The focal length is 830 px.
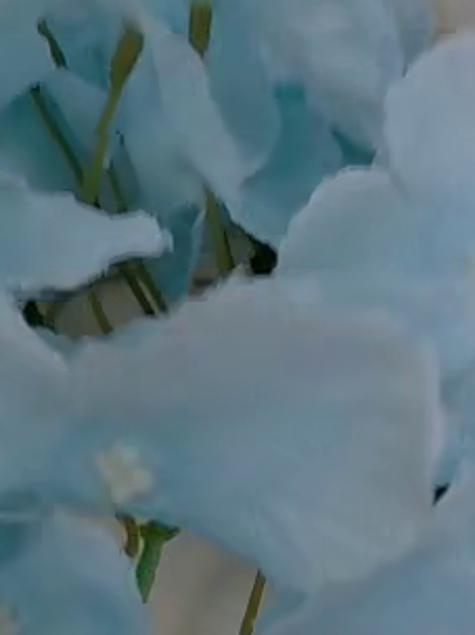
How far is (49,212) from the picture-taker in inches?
3.80

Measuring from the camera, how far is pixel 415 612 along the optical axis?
0.271 feet

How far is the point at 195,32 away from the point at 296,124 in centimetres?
2.1

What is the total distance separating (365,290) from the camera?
0.347 ft

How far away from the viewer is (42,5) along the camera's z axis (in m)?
0.12

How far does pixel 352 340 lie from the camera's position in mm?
65

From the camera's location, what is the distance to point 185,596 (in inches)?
7.43

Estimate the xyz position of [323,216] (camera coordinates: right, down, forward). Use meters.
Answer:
(0.011, -0.012, 0.107)

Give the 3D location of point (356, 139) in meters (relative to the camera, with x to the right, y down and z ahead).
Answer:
(0.018, -0.027, 0.131)

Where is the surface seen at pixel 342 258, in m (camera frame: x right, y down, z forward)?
(0.013, -0.007, 0.108)

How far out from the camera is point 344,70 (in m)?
0.12

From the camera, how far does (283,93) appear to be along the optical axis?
0.13 metres

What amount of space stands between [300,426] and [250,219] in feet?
0.22

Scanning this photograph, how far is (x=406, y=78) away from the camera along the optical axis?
11.1 cm

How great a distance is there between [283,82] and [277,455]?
76 millimetres

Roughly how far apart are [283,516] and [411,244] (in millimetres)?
48

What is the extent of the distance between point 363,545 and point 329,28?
3.12 inches
